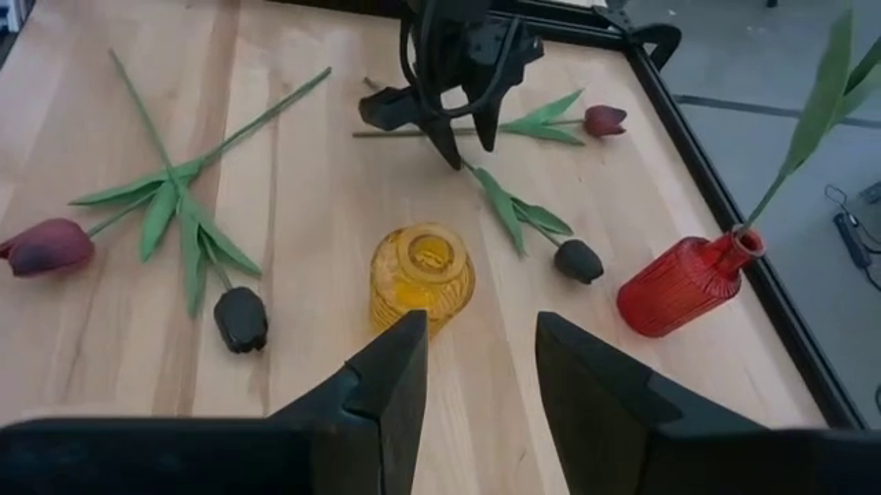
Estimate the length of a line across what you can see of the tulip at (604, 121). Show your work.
Physical size ≈ 4.3 cm
Endpoints: (584, 121), (621, 121)
Size in pixels = 621 − 584 = 37 px
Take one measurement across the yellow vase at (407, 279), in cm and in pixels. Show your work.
Physical size ≈ 6.8 cm
Endpoints: (370, 279), (474, 279)
Size in pixels = 474 − 370 = 104 px
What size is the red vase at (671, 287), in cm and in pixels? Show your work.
Physical size ≈ 13.1 cm
Endpoints: (622, 316), (759, 238)
Size in pixels = √((759 − 622)² + (316 − 238)²) = 158 px
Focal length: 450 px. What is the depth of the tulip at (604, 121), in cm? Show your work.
Depth = focal length × physical size ÷ size in pixels = 450 × 4.3 ÷ 37 = 52.3 cm
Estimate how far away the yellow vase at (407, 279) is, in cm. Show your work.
Depth = focal length × physical size ÷ size in pixels = 450 × 6.8 ÷ 104 = 29.4 cm
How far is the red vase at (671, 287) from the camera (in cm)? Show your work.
Depth = focal length × physical size ÷ size in pixels = 450 × 13.1 ÷ 158 = 37.3 cm
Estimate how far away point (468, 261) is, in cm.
29.6
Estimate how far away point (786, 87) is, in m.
2.65
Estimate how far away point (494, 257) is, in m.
0.42
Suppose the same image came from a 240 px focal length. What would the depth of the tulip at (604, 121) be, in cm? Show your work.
Depth = focal length × physical size ÷ size in pixels = 240 × 4.3 ÷ 37 = 27.9 cm
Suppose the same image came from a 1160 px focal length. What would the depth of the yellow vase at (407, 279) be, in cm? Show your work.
Depth = focal length × physical size ÷ size in pixels = 1160 × 6.8 ÷ 104 = 75.8 cm
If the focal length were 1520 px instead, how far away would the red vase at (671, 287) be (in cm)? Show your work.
Depth = focal length × physical size ÷ size in pixels = 1520 × 13.1 ÷ 158 = 126.0 cm
